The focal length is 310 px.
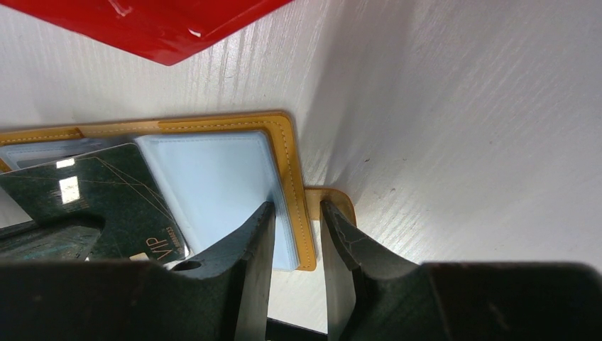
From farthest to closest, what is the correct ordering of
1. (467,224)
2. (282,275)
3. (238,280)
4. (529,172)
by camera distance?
(282,275) → (467,224) → (529,172) → (238,280)

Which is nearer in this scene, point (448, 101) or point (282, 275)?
point (448, 101)

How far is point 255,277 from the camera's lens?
83 millimetres

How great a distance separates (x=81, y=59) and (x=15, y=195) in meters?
0.068

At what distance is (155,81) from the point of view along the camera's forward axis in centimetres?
12.5

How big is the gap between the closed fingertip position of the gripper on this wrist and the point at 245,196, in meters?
0.026

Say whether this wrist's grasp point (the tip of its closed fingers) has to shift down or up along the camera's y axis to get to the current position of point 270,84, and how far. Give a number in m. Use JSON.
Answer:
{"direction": "up", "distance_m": 0.050}

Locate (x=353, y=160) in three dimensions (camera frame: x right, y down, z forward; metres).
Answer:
(0.024, -0.005, 0.134)

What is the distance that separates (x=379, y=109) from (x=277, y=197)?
0.064 meters

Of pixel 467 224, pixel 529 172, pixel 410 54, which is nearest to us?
pixel 410 54

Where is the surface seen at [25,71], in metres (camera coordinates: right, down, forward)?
(-0.118, -0.043, 0.131)

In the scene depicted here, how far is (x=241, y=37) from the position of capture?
0.356 feet

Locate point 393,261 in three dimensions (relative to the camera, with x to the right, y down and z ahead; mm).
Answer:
(23, 22, 76)

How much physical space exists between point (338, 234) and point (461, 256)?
0.334 ft

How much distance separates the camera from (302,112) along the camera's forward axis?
0.404ft

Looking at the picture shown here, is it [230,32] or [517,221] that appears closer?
[230,32]

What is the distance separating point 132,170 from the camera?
0.146 m

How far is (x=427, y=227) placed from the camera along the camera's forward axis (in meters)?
0.153

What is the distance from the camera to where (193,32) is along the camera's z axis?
7.2 cm

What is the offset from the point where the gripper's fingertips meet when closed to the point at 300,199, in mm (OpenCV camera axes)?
(2, -3, 1)

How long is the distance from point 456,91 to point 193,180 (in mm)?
120

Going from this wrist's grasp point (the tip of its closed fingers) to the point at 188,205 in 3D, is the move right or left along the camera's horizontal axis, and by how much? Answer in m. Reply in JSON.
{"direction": "left", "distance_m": 0.057}

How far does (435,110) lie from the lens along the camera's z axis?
115mm

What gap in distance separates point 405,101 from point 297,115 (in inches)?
1.64

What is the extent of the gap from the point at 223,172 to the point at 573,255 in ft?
0.578

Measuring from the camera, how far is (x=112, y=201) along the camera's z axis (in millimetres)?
149

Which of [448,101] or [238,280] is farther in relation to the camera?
[448,101]
